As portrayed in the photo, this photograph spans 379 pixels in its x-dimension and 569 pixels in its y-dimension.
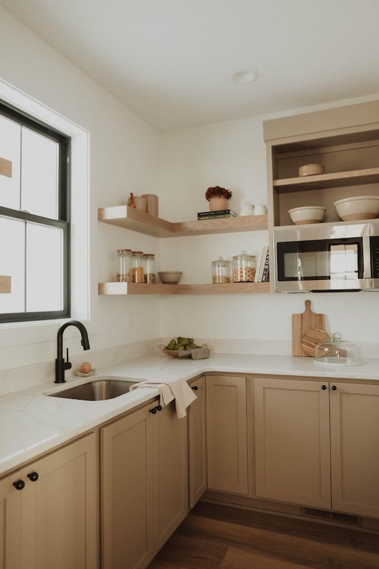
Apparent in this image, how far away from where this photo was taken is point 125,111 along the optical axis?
9.70ft

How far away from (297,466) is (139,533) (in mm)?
1021

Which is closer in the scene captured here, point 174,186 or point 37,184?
point 37,184

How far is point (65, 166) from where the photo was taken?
2.53m

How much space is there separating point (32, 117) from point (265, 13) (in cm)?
132

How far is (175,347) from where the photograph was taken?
2896 millimetres

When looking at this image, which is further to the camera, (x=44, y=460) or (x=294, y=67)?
(x=294, y=67)

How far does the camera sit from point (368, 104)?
253 centimetres

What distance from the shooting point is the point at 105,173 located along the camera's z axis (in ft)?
8.84

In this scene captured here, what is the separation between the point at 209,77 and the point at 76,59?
80 cm

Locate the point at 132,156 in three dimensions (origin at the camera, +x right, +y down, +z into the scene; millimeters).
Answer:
(-415, -937, 3041)

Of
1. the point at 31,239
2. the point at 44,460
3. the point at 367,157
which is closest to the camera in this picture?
the point at 44,460

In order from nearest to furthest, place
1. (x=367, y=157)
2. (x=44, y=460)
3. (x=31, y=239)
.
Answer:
(x=44, y=460) < (x=31, y=239) < (x=367, y=157)

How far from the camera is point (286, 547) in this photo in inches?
84.5

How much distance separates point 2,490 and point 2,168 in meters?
1.24

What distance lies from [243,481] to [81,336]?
1.33m

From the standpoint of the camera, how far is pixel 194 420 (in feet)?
7.86

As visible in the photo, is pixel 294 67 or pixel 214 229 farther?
pixel 214 229

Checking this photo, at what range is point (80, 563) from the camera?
4.75 feet

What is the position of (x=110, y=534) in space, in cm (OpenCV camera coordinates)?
(-30, 96, 158)

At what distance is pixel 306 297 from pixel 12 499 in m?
2.26

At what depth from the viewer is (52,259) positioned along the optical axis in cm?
243

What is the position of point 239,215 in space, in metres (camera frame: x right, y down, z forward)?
(0.38, -0.52, 3.14)
